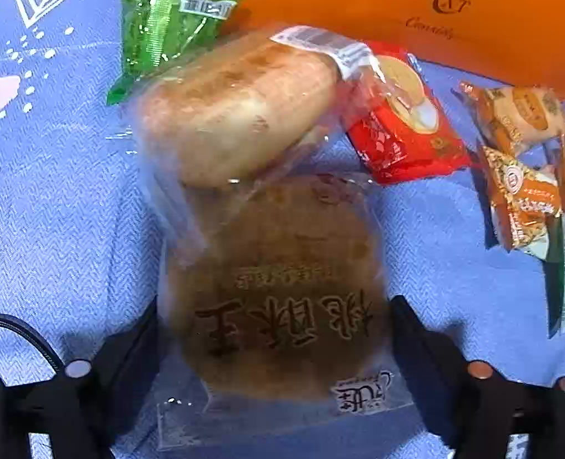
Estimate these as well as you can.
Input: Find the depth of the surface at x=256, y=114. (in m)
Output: Roughly 0.094 m from the viewpoint.
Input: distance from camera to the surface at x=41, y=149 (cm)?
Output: Somewhere near 12.8 cm.
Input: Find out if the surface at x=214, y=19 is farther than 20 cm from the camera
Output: No.
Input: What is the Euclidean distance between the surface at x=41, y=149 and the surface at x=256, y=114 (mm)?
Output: approx 111 mm
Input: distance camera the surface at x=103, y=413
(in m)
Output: Its depth is about 0.065 m.
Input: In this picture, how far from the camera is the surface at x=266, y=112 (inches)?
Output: About 3.7 in from the camera.
